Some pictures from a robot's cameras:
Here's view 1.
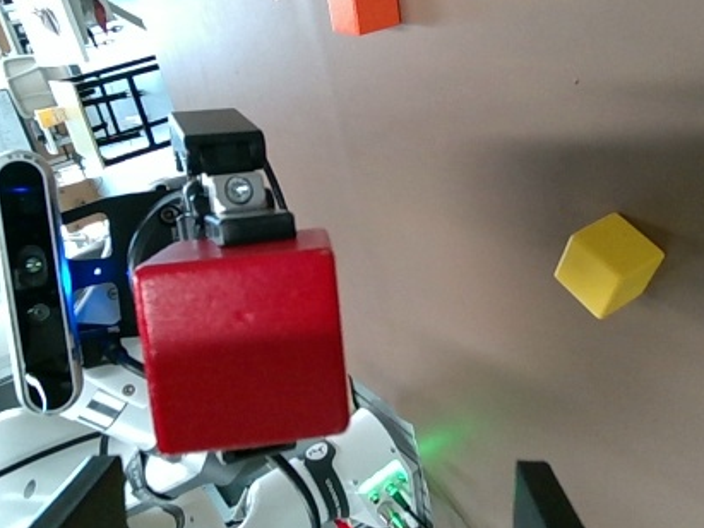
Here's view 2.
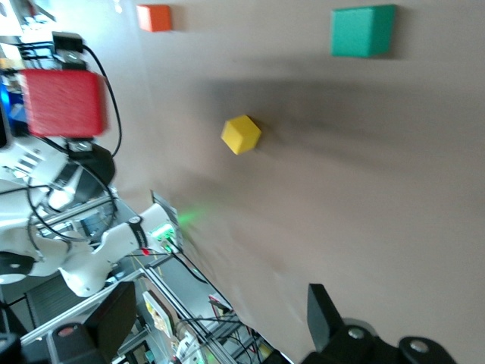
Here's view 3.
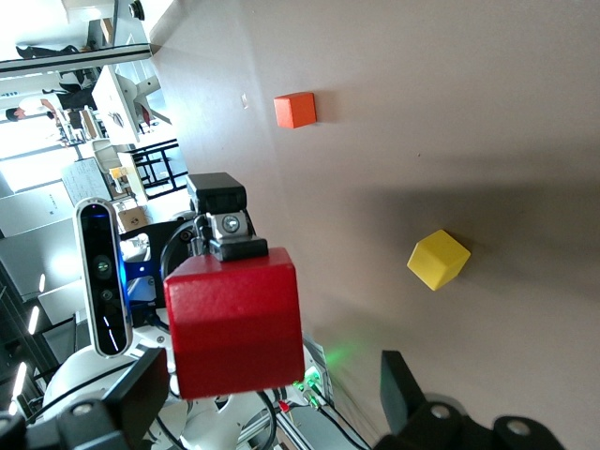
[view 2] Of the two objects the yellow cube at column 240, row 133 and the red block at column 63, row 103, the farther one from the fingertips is the yellow cube.
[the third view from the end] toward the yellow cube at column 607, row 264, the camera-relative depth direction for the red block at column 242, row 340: farther
